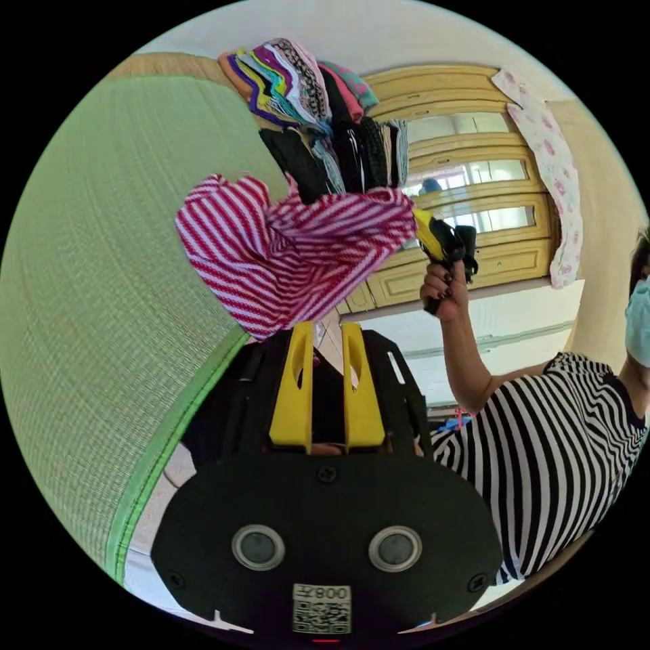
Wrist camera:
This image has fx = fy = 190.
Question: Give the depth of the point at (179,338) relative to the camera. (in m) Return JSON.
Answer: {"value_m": 0.186}

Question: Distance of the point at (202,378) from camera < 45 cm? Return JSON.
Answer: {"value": true}

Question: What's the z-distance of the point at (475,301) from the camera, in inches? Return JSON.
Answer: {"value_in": 52.8}

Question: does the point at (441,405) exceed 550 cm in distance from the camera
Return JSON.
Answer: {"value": false}

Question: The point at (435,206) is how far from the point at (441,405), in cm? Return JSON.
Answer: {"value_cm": 268.1}

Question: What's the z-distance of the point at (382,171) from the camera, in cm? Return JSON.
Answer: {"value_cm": 70.9}

